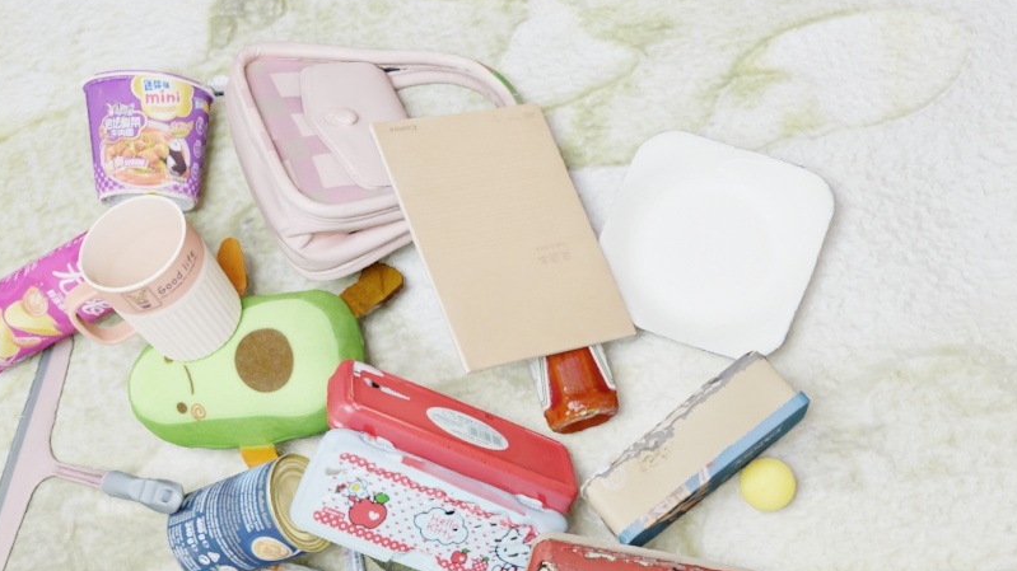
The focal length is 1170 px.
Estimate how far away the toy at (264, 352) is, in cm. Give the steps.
Endpoints: (135, 416), (403, 276)
Real span ≈ 24.3 cm
Span in pixels = √((403 - 135)² + (416 - 276)²) = 302 px
Distance from the camera = focal length × real span / span in pixels = 1170 × 24.3 / 302 = 94.1 cm
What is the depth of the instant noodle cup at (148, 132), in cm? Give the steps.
Endpoints: (183, 76), (184, 210)
Real span ≈ 11.4 cm
Span in pixels = √((184 - 183)² + (210 - 76)²) = 134 px
Distance from the camera = focal length × real span / span in pixels = 1170 × 11.4 / 134 = 99.5 cm
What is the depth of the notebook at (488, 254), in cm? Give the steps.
Endpoints: (455, 113), (551, 354)
Real span ≈ 19.8 cm
Span in pixels = √((551 - 455)² + (354 - 113)²) = 259 px
Distance from the camera = focal length × real span / span in pixels = 1170 × 19.8 / 259 = 89.4 cm
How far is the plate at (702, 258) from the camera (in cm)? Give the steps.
Endpoints: (608, 214), (810, 282)
Real span ≈ 16.7 cm
Span in pixels = √((810 - 608)² + (282 - 214)²) = 213 px
Distance from the camera = focal length × real span / span in pixels = 1170 × 16.7 / 213 = 91.7 cm
